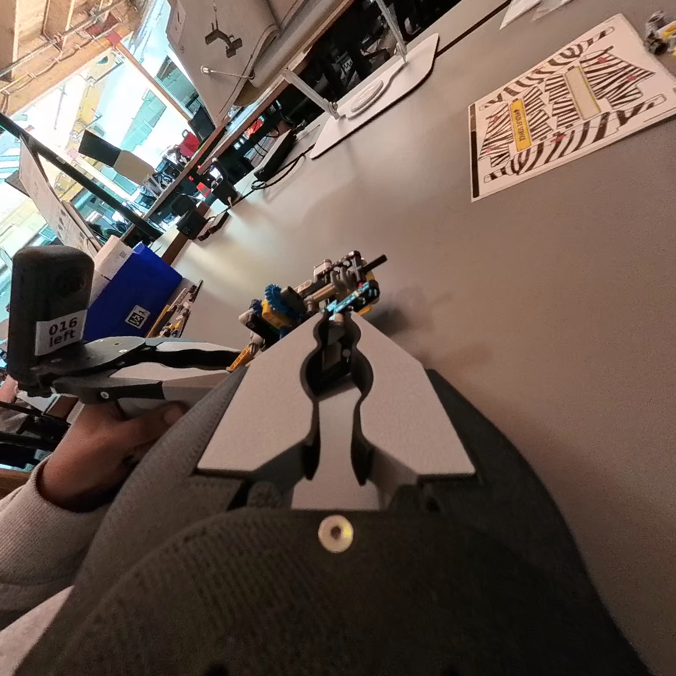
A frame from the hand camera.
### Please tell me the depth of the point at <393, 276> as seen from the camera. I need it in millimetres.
216

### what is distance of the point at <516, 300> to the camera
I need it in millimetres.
147

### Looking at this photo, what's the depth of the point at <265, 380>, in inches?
3.5

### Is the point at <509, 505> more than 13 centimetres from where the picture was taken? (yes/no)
No.

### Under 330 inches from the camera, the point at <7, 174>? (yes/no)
Yes.

